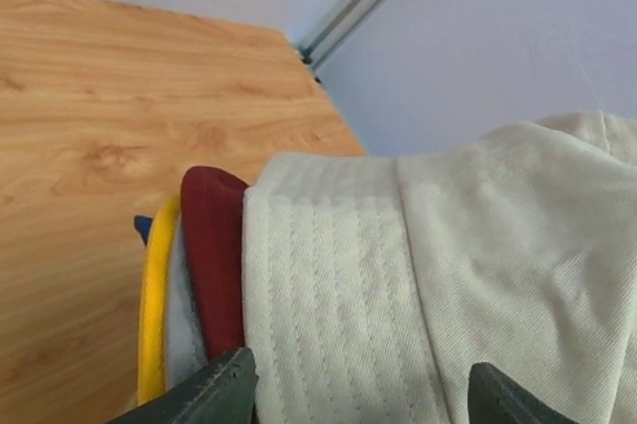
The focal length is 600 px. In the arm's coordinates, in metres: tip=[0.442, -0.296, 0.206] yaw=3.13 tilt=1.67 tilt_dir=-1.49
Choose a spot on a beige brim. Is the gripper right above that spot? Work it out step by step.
Beige brim: pixel (359, 371)
Spot straight below the gripper: (324, 392)
Offset right in the picture ~ 0.007 m
Offset up in the picture ~ 0.007 m
Picture right, in the arm's axes = (cos(yaw), sin(yaw)) = (cos(3.13), sin(3.13)) = (-1.000, 0.012)
Picture up, in the arm's axes = (-sin(yaw), cos(yaw)) = (-0.012, -1.000)
Move = offset right * picture right + offset up * picture up = 0.007 * (-1.000, 0.012) + 0.007 * (-0.012, -1.000) = (-0.007, -0.007) m
New position = tip + move = (0.442, -0.296) + (-0.007, -0.007) = (0.435, -0.303) m
Distance to move = sqrt((-0.007)**2 + (-0.007)**2) = 0.010 m
Lined up (within 0.02 m)? 0.010 < 0.02, so yes
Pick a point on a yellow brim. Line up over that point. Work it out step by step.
Yellow brim: pixel (157, 288)
Spot straight below the gripper: (324, 392)
Offset right in the picture ~ -0.045 m
Offset up in the picture ~ 0.021 m
Picture right, in the arm's axes = (cos(yaw), sin(yaw)) = (cos(3.13), sin(3.13)) = (-1.000, 0.012)
Picture up, in the arm's axes = (-sin(yaw), cos(yaw)) = (-0.012, -1.000)
Move = offset right * picture right + offset up * picture up = -0.045 * (-1.000, 0.012) + 0.021 * (-0.012, -1.000) = (0.045, -0.022) m
New position = tip + move = (0.442, -0.296) + (0.045, -0.022) = (0.487, -0.318) m
Distance to move = sqrt(0.045**2 + (-0.022)**2) = 0.050 m
Lined up to begin with (within 0.02 m)? 0.050 >= 0.02, so no
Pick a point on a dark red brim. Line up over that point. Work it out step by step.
Dark red brim: pixel (211, 233)
Spot straight below the gripper: (324, 392)
Offset right in the picture ~ -0.040 m
Offset up in the picture ~ 0.038 m
Picture right, in the arm's axes = (cos(yaw), sin(yaw)) = (cos(3.13), sin(3.13)) = (-1.000, 0.012)
Picture up, in the arm's axes = (-sin(yaw), cos(yaw)) = (-0.012, -1.000)
Move = offset right * picture right + offset up * picture up = -0.040 * (-1.000, 0.012) + 0.038 * (-0.012, -1.000) = (0.040, -0.038) m
New position = tip + move = (0.442, -0.296) + (0.040, -0.038) = (0.482, -0.334) m
Distance to move = sqrt(0.040**2 + (-0.038)**2) = 0.055 m
Lined up to begin with (within 0.02 m)? 0.055 >= 0.02, so no
